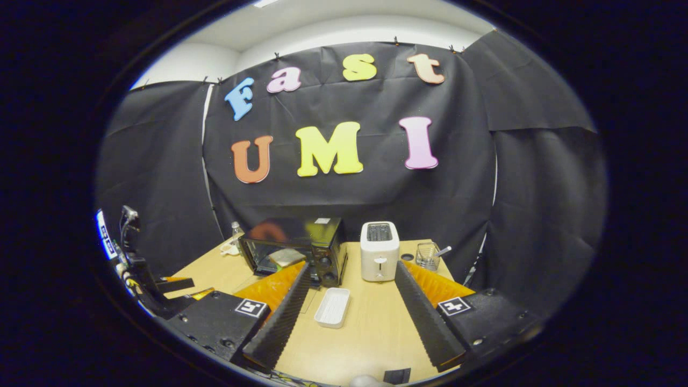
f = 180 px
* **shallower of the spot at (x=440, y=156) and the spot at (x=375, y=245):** The spot at (x=375, y=245).
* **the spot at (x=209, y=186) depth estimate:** 0.931 m.
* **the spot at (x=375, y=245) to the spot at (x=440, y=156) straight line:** 0.602 m.
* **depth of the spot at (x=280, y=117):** 0.836 m.
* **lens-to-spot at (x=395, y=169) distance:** 0.803 m.
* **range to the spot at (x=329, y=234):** 0.518 m.
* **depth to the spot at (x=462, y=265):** 0.858 m.
